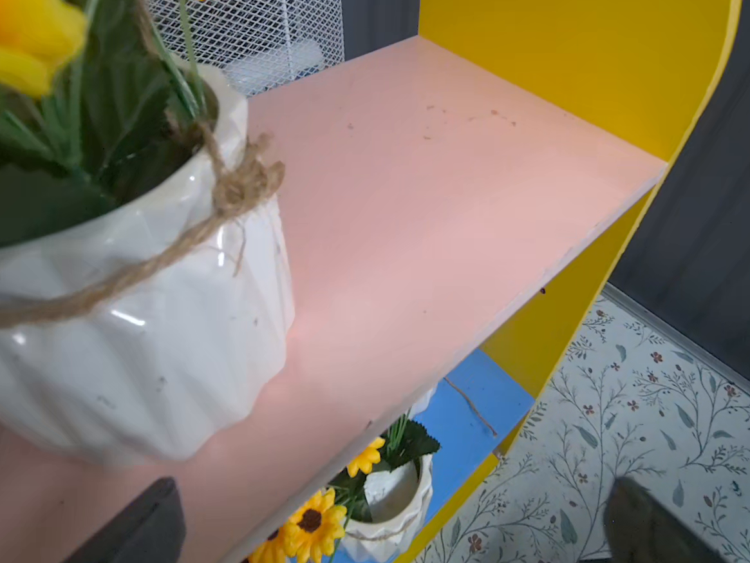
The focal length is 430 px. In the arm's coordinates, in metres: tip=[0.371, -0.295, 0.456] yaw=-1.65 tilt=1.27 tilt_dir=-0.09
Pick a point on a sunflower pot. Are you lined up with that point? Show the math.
Sunflower pot: at (402, 491)
Where the gripper would land if lowered straight down: (387, 544)
Gap right in the picture ≈ 0.016 m
Gap up in the picture ≈ 0.078 m
Picture right, in the arm's axes = (cos(yaw), sin(yaw)) = (cos(-1.65), sin(-1.65)) = (-0.079, -0.997)
Picture up, in the arm's axes = (-sin(yaw), cos(yaw)) = (0.997, -0.079)
Move = gap right × picture right + gap up × picture up = 0.016 × (-0.079, -0.997) + 0.078 × (0.997, -0.079) = (0.077, -0.022) m
Goal = tip + move = (0.371, -0.295) + (0.077, -0.022) = (0.448, -0.317) m
Length of the move = √(0.077² + (-0.022)²) = 0.080 m
Lined up (within 0.02 m)? 0.080 ≥ 0.02, so no
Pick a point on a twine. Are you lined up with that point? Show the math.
Twine: at (247, 185)
Where the gripper would land if lowered straight down: (387, 544)
Gap right in the picture ≈ -0.036 m
Gap up in the picture ≈ 0.051 m
Picture right, in the arm's axes = (cos(yaw), sin(yaw)) = (cos(-1.65), sin(-1.65)) = (-0.079, -0.997)
Picture up, in the arm's axes = (-sin(yaw), cos(yaw)) = (0.997, -0.079)
Move = gap right × picture right + gap up × picture up = -0.036 × (-0.079, -0.997) + 0.051 × (0.997, -0.079) = (0.054, 0.032) m
Goal = tip + move = (0.371, -0.295) + (0.054, 0.032) = (0.425, -0.263) m
Length of the move = √(0.054² + 0.032²) = 0.063 m
Lined up (within 0.02 m)? 0.063 ≥ 0.02, so no
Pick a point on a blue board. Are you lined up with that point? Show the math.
Blue board: at (466, 440)
Where the gripper would land if lowered straight down: (387, 544)
Gap right in the picture ≈ 0.079 m
Gap up in the picture ≈ 0.141 m
Picture right, in the arm's axes = (cos(yaw), sin(yaw)) = (cos(-1.65), sin(-1.65)) = (-0.079, -0.997)
Picture up, in the arm's axes = (-sin(yaw), cos(yaw)) = (0.997, -0.079)
Move = gap right × picture right + gap up × picture up = 0.079 × (-0.079, -0.997) + 0.141 × (0.997, -0.079) = (0.134, -0.090) m
Goal = tip + move = (0.371, -0.295) + (0.134, -0.090) = (0.505, -0.385) m
Length of the move = √(0.134² + (-0.090)²) = 0.161 m
Lined up (within 0.02 m)? 0.161 ≥ 0.02, so no
